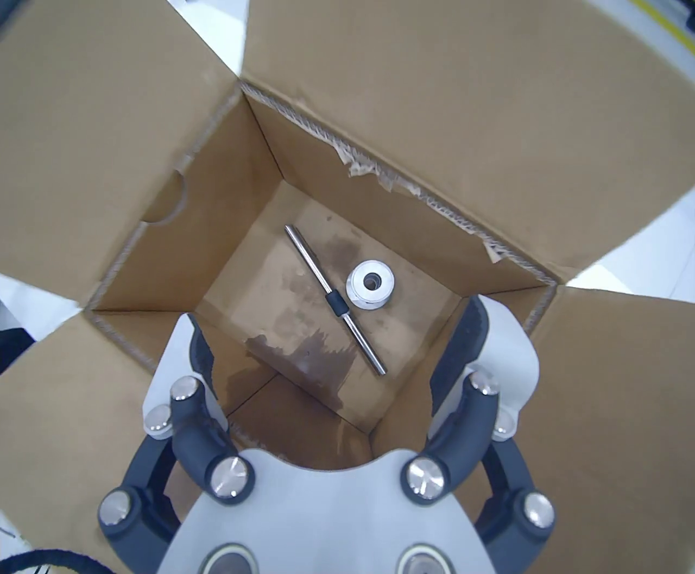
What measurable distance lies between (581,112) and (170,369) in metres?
0.225

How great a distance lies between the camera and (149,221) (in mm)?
216

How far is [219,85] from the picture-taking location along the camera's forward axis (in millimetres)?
202

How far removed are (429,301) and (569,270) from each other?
17.2cm

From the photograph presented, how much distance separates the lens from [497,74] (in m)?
0.131

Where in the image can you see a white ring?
(371, 284)

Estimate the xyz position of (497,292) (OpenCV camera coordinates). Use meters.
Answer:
(0.162, 0.004, 0.262)

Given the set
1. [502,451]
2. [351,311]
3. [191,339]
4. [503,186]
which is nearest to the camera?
[502,451]

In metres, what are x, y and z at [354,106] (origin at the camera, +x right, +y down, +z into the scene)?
(0.011, -0.129, 0.178)

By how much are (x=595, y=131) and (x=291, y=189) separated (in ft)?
1.032

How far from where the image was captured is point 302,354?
1.129 ft

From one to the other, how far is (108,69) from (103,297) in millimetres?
169

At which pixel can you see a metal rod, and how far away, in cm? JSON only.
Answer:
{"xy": [336, 301], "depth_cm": 33.1}

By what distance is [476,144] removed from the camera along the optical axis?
0.159 meters

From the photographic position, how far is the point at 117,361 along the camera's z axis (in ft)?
0.642

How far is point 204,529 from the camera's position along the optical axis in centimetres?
4.9

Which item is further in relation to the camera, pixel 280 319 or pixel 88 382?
pixel 280 319

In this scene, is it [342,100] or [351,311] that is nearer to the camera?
[342,100]

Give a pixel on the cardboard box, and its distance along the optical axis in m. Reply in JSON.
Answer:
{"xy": [379, 108], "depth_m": 0.172}

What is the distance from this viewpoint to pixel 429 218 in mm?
215
